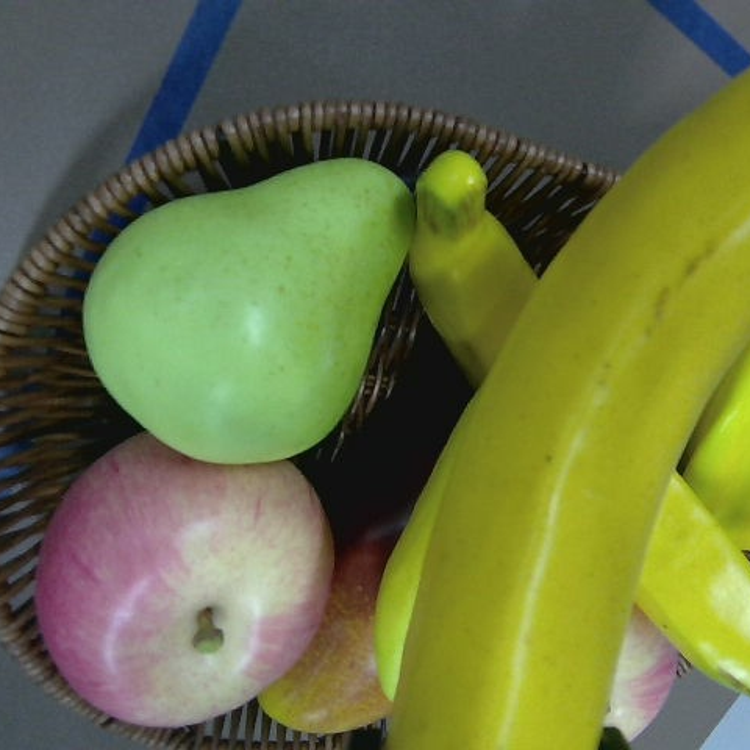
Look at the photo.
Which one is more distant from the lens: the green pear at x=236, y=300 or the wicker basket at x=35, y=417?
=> the wicker basket
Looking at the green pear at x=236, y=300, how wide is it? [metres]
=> ~0.07m
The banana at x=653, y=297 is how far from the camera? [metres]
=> ~0.10m
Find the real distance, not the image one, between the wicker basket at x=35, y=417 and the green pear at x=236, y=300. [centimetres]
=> ~9cm
